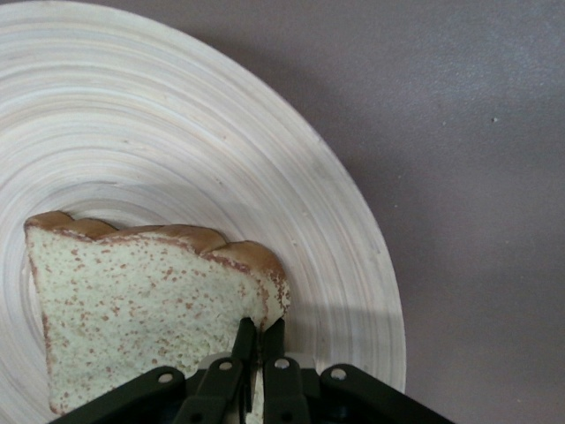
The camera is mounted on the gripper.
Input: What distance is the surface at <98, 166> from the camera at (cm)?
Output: 16.2
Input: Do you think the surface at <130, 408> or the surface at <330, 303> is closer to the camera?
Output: surface at <130, 408>
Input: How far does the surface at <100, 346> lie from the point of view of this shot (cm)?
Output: 16.1
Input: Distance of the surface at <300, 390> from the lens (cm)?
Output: 10.1
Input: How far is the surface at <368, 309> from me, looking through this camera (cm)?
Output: 13.9
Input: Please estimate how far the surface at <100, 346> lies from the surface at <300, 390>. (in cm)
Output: 11.1
